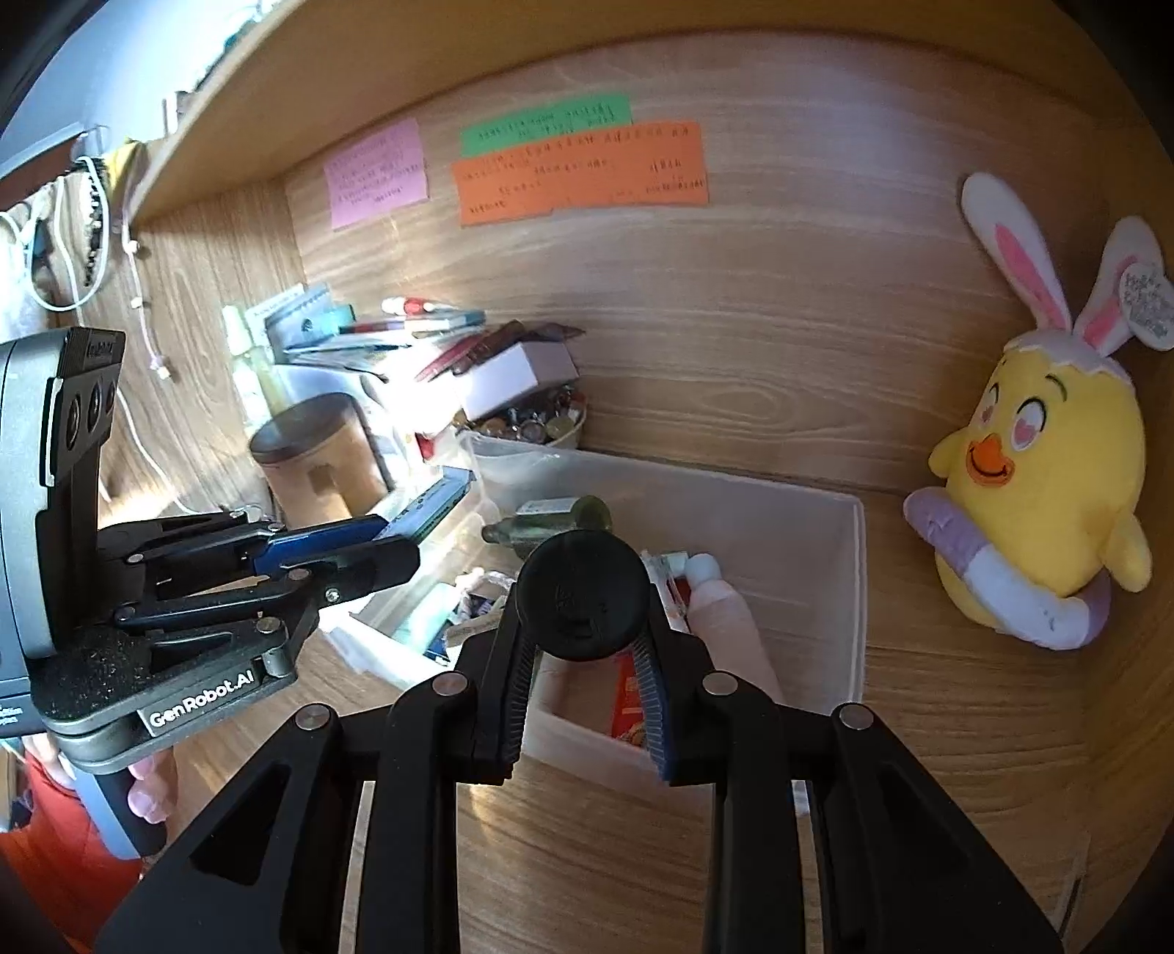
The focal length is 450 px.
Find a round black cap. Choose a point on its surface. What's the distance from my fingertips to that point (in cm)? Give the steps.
Where the fingertips would meet: at (582, 612), depth ≈ 12.9 cm
Round black cap: at (585, 584), depth ≈ 9.5 cm
Ahead = object depth − fingertip depth = 9.5 − 12.9 = -3.4 cm
Right of the fingertips ≈ 0.0 cm
Down from the fingertips ≈ -1.6 cm
Straight-line distance = √(ahead² + right² + down²) = √((-3.4)² + 0.0² + (-1.6)²) = 3.8 cm
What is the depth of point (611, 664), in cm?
23.2
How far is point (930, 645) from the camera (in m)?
0.20
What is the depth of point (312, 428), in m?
0.27
